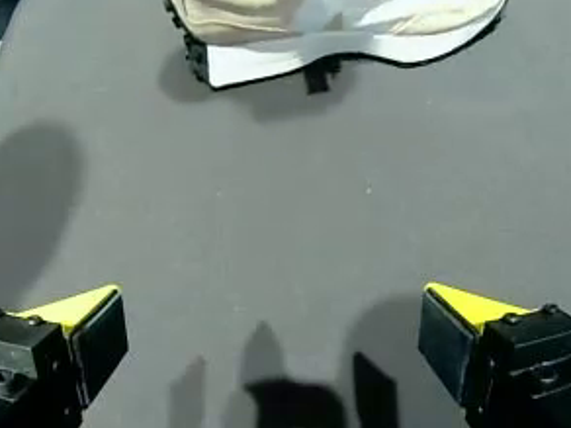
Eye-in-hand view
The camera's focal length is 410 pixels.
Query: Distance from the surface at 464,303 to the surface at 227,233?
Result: approx 18.4 centimeters
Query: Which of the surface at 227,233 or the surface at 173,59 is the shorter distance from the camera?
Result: Going with the surface at 227,233.
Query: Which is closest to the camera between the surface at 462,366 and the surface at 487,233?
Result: That's the surface at 462,366.
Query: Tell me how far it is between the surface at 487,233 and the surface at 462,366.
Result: Approximately 17.7 centimeters.
